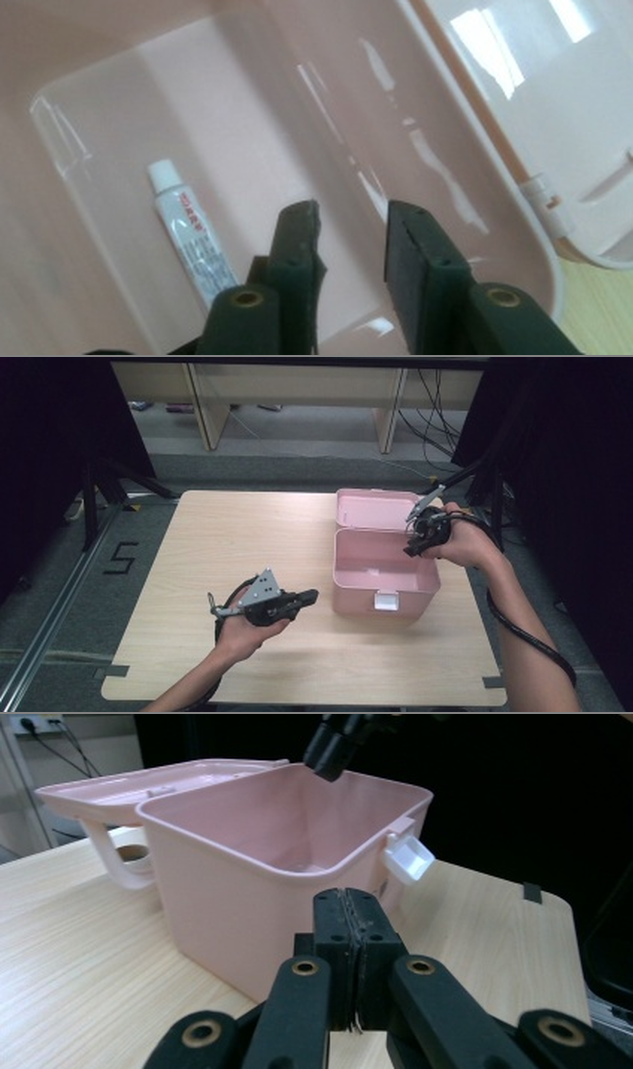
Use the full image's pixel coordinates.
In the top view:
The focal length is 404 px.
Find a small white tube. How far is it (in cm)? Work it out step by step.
Pixel: (191, 242)
Endpoints: (171, 241), (209, 222)
Apparent size = √((209 − 171)² + (241 − 222)²) = 42 px
Actual size ≈ 2.3 cm
Distance from the camera = focal length × actual size ÷ apparent size = 404 × 2.3 ÷ 42 = 22.1 cm
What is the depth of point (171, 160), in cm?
23.4
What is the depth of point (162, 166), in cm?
23.2
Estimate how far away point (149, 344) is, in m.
0.222
